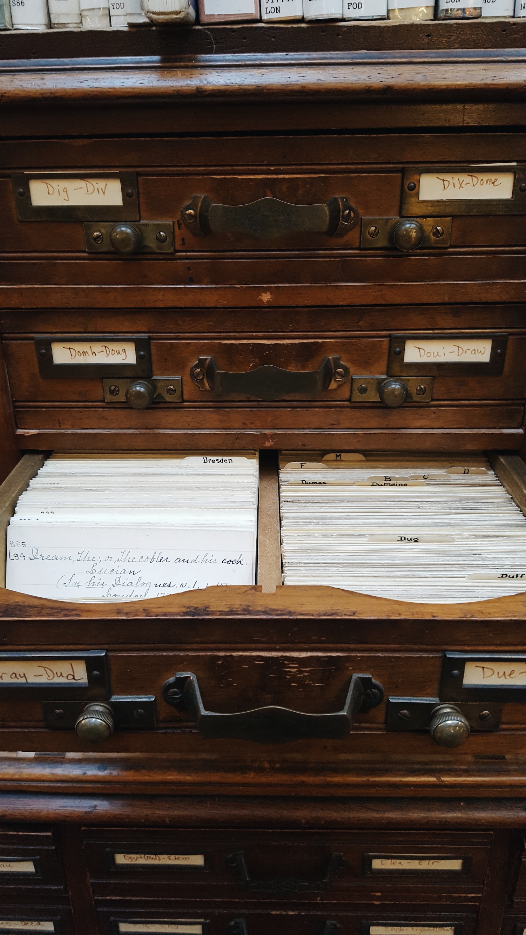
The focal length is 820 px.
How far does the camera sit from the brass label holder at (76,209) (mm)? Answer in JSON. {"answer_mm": 469}
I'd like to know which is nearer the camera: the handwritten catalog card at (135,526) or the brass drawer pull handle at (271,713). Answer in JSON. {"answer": "brass drawer pull handle"}
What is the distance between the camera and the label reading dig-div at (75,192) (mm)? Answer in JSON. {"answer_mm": 466}
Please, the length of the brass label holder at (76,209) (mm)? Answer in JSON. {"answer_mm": 71}
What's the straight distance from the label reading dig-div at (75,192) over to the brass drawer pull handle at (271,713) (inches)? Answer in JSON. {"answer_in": 12.0}
